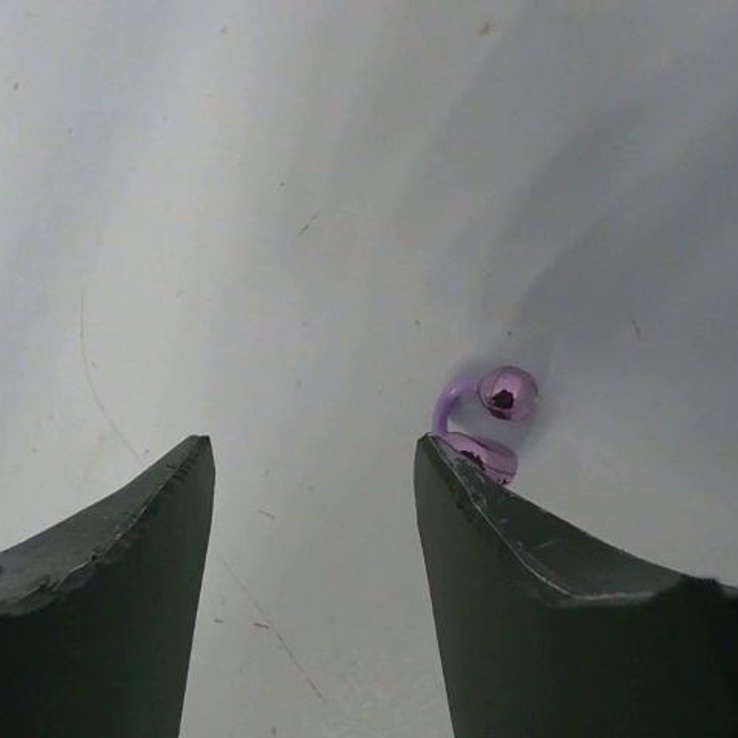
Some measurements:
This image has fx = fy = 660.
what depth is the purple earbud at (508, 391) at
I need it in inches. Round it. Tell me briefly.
Close to 6 inches.
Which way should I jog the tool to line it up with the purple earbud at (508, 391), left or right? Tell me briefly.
Right!
